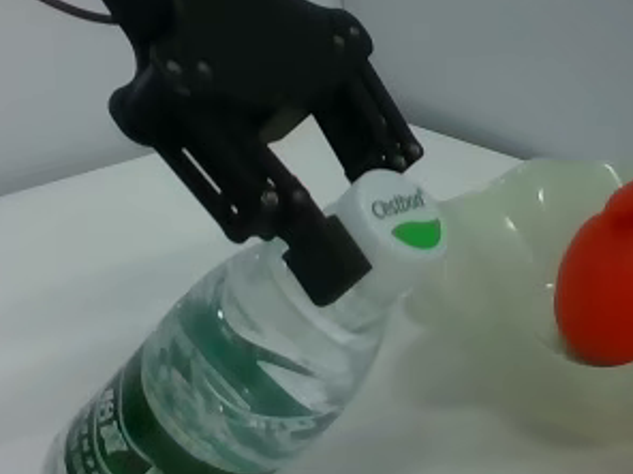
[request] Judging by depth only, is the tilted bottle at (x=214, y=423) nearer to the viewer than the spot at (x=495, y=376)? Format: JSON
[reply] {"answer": true}
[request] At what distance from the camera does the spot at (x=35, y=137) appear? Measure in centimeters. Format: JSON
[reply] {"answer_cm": 92.7}
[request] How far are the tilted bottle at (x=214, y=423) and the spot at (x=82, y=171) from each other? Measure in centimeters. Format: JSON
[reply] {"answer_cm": 58.9}
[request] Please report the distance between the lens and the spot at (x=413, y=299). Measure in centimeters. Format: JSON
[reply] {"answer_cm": 52.0}
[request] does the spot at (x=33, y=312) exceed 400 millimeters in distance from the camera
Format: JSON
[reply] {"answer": true}
